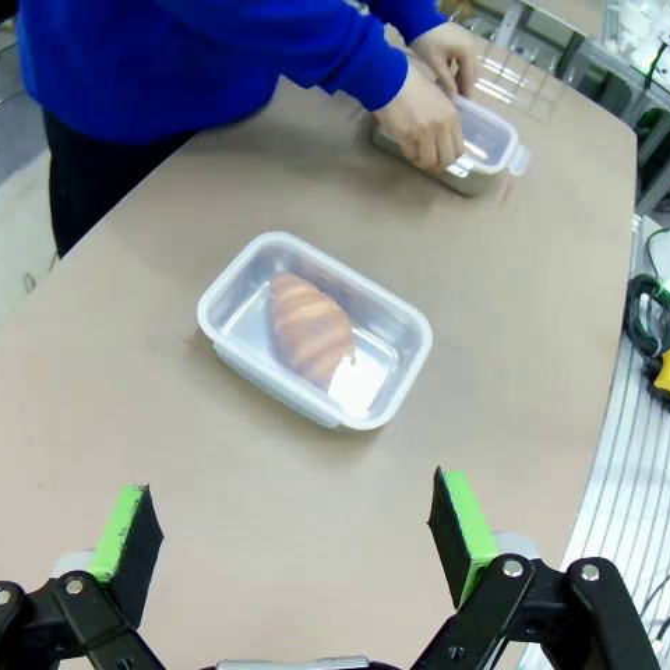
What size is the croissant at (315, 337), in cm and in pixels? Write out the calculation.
True size ≈ 9.5 cm
Edge pixels: (271, 293), (341, 363)
Size in pixels = √((341 - 271)² + (363 - 293)²) = 99 px
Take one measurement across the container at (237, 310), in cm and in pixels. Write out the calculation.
True size ≈ 19.5 cm
Edge pixels: (219, 277), (408, 390)
Size in pixels = √((408 - 219)² + (390 - 277)²) = 220 px
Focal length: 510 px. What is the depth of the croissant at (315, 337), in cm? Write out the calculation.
Depth = focal length × true size / size in pixels = 510 × 9.5 / 99 = 48.9 cm
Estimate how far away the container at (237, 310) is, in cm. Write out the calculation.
Depth = focal length × true size / size in pixels = 510 × 19.5 / 220 = 45.2 cm
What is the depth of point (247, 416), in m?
0.452
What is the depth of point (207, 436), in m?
0.439
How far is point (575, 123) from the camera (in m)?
0.759
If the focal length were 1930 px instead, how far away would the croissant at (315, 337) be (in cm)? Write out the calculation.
Depth = focal length × true size / size in pixels = 1930 × 9.5 / 99 = 185.2 cm
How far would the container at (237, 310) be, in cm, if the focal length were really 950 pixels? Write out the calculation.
Depth = focal length × true size / size in pixels = 950 × 19.5 / 220 = 84.2 cm
